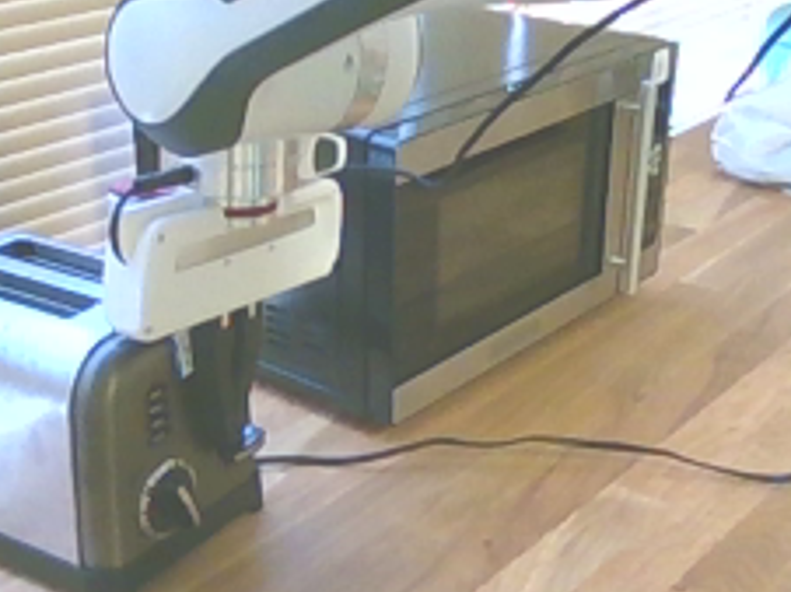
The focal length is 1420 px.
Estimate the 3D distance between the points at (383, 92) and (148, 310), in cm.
18.9
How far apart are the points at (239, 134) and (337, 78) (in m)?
0.06
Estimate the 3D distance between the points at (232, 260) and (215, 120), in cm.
19.0
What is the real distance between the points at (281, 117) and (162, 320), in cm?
16.8
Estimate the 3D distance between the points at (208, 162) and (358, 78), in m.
0.13
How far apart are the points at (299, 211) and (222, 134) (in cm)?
21.8
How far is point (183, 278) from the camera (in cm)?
85.6
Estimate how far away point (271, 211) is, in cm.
88.7
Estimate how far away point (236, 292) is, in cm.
90.0
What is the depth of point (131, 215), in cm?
82.5
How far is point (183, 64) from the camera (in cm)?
69.6
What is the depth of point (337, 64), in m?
0.75
